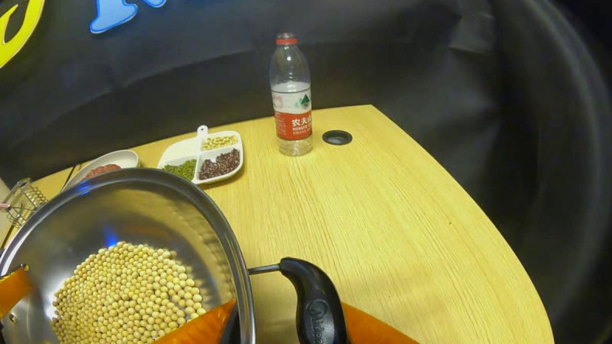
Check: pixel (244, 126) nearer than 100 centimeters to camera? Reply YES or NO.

YES

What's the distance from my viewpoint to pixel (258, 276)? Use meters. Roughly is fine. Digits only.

0.23

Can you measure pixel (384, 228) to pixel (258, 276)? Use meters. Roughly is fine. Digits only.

0.16

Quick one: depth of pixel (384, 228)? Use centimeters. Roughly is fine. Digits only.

28

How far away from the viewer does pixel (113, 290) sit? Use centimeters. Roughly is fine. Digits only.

14

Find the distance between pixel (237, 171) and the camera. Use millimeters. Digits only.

396

